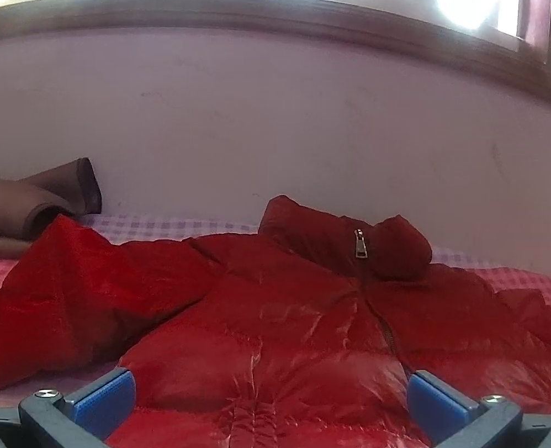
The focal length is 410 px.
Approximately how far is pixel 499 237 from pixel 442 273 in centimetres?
23.7

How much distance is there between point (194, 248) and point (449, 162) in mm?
432

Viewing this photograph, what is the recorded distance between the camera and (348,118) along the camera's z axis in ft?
2.016

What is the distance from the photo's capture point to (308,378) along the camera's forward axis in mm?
276

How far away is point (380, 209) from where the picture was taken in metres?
0.646

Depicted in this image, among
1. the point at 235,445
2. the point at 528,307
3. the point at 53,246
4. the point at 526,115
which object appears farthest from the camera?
the point at 526,115

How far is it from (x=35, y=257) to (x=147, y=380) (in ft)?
0.550

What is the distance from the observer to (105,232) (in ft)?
1.904

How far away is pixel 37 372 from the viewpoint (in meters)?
0.282

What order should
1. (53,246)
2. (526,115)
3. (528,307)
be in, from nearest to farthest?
(53,246)
(528,307)
(526,115)

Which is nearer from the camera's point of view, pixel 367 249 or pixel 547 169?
pixel 367 249

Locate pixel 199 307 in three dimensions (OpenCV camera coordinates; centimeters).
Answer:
(-6.9, 7.4, 35.9)

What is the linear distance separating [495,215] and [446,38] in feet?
1.005

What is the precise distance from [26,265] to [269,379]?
24.5 centimetres

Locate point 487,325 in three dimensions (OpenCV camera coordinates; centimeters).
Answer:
(22.8, 10.2, 38.7)

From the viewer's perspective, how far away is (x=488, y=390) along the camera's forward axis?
0.947ft

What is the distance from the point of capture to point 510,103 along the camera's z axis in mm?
592

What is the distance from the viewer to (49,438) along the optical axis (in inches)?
2.69

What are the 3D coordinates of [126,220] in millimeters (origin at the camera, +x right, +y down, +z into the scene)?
(-239, -10, 634)

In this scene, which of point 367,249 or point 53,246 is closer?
point 53,246

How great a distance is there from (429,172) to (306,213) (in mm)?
248

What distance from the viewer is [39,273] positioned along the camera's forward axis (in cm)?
32.0

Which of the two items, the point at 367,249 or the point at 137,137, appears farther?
the point at 137,137
